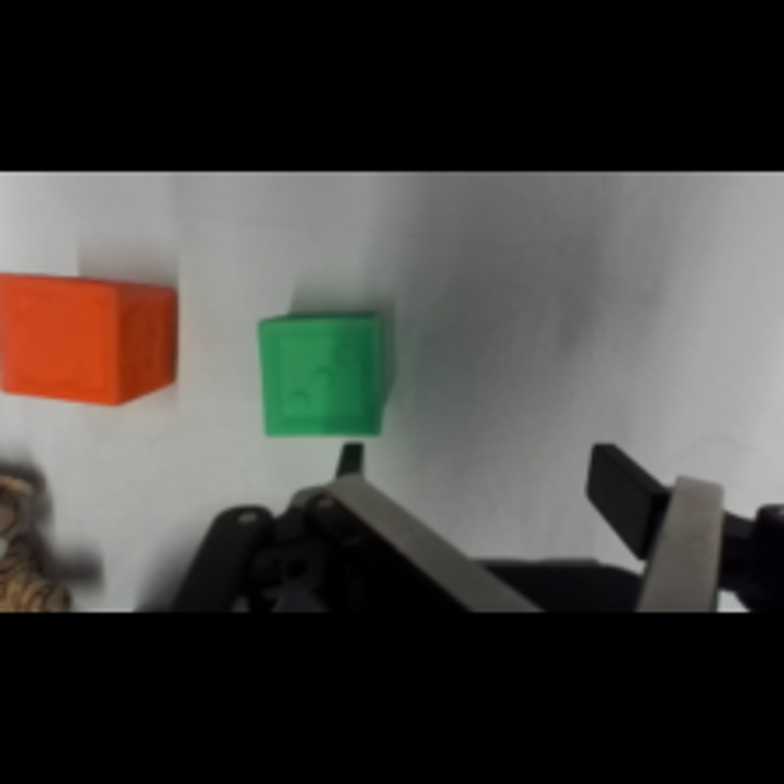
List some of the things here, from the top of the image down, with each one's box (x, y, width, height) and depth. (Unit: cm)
1. orange cube: [0, 276, 178, 130]; 18.5 cm
2. green cube: [259, 315, 126, 123]; 18.4 cm
3. brown woven figurine: [0, 476, 70, 136]; 23.0 cm

